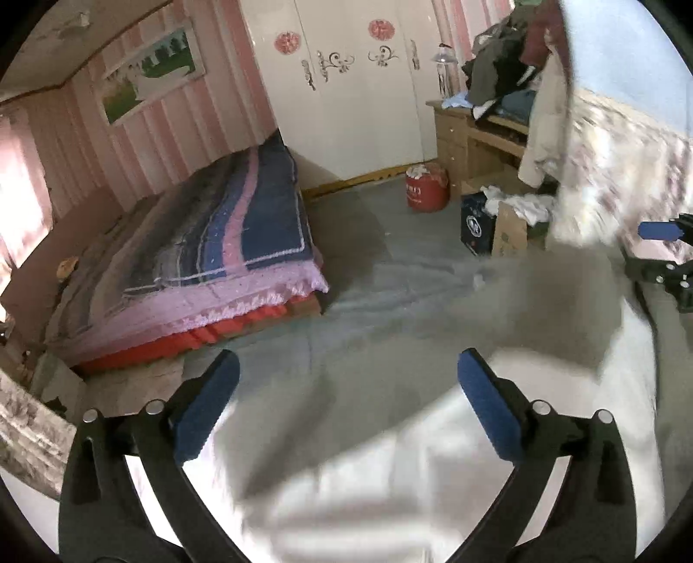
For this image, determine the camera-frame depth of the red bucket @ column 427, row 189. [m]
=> 1.70m
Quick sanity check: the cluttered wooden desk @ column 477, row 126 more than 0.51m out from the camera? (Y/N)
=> Y
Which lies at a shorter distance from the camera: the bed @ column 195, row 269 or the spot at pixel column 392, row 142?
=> the bed @ column 195, row 269
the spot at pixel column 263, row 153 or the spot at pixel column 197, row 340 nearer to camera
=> the spot at pixel column 197, row 340
